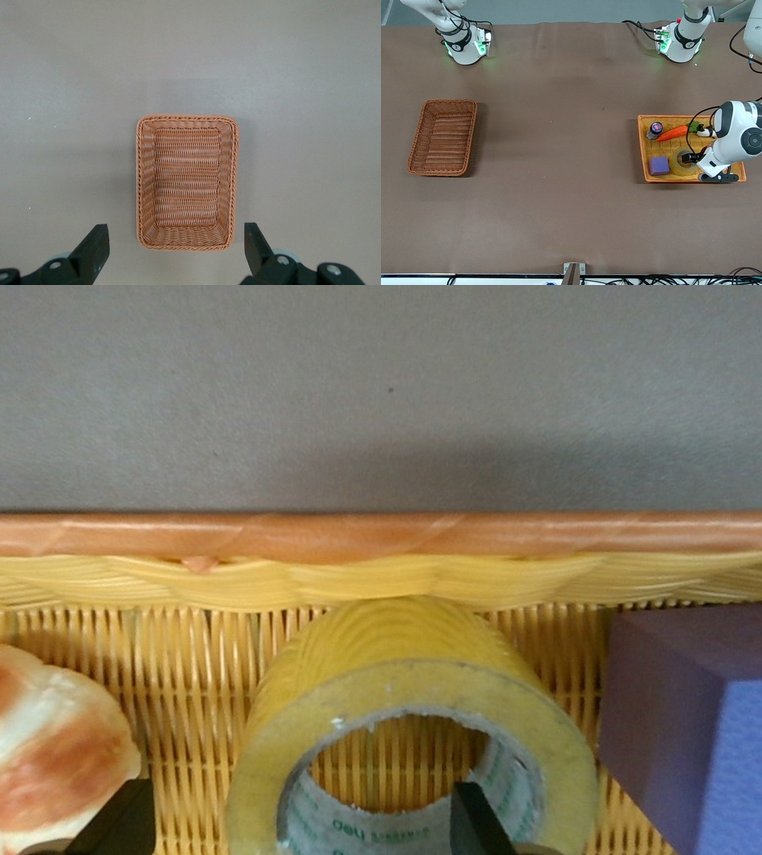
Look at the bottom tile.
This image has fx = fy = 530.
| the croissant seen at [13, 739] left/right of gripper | Left |
